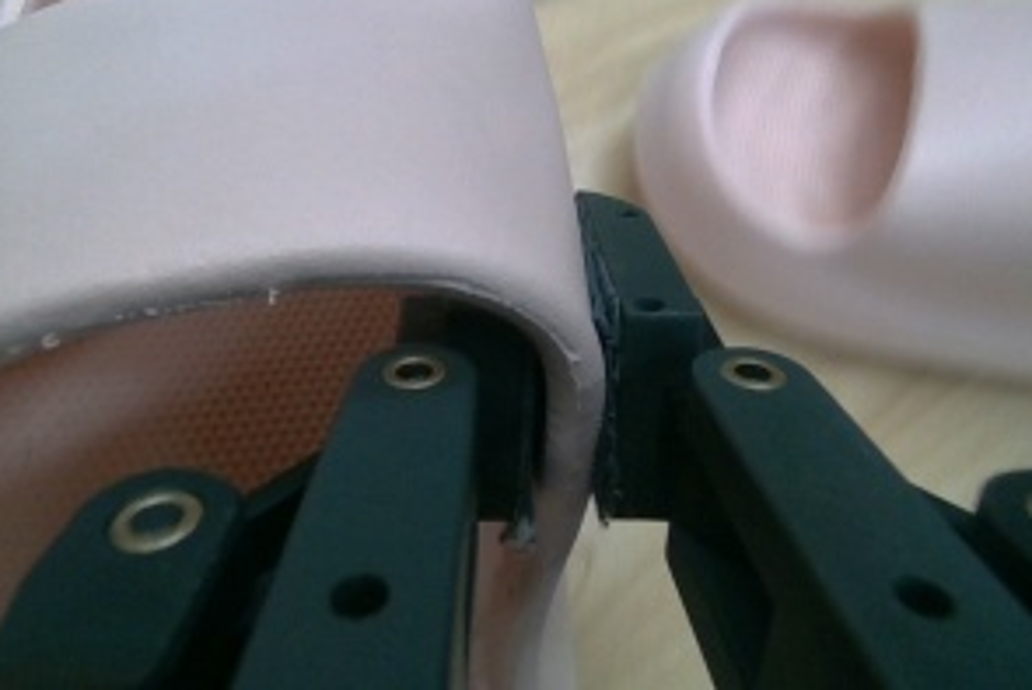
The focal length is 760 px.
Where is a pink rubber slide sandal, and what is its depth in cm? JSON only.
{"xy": [939, 173], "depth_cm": 16.3}
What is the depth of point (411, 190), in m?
0.078
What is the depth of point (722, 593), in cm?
6.9
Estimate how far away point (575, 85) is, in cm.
23.6
